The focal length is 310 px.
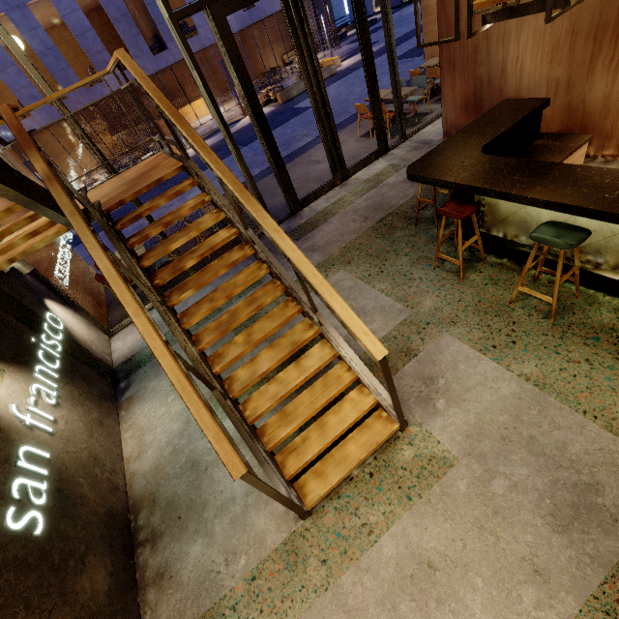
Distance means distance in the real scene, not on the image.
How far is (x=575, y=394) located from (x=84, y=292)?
8.04 meters

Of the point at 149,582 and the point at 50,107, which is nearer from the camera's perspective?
the point at 149,582

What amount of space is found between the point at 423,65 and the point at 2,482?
39.1 feet

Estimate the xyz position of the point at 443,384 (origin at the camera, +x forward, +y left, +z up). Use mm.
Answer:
(3195, -1383, -774)

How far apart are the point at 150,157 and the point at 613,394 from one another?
21.3 feet

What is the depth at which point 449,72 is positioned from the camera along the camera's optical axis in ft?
19.0

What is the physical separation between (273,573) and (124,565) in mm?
1484

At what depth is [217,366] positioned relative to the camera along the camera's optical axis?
3100 mm

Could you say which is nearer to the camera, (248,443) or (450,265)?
(248,443)

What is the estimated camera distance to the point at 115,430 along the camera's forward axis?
420 centimetres

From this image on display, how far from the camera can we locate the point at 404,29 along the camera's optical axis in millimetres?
20859

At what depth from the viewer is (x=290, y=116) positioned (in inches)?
597

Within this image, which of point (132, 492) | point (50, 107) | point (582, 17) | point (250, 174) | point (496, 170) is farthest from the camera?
point (50, 107)

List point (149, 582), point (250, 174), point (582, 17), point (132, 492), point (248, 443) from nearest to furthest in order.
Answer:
point (248, 443)
point (149, 582)
point (132, 492)
point (582, 17)
point (250, 174)

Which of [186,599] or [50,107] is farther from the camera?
[50,107]

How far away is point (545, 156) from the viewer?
3891 mm

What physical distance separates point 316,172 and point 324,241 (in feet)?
10.9

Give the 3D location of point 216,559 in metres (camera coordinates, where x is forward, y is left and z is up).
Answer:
(2.82, 0.85, -2.28)

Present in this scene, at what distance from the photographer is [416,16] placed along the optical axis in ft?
10.2

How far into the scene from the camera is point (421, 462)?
110 inches

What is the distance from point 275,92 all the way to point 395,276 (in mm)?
19208

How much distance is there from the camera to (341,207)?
21.1ft

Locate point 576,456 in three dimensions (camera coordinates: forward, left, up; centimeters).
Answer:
(244, -211, -116)
